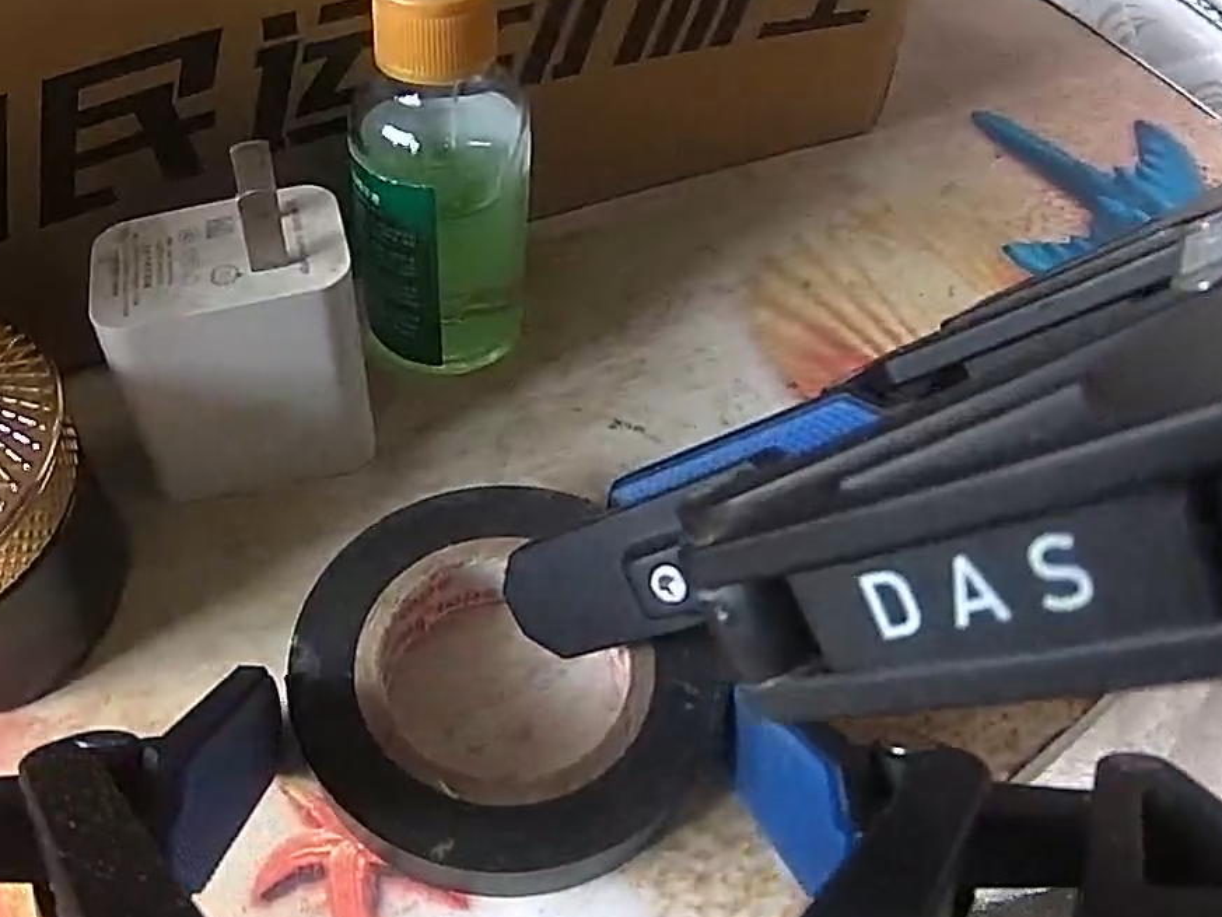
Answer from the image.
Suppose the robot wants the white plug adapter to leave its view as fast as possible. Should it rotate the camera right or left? Right
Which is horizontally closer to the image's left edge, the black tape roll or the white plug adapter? The white plug adapter
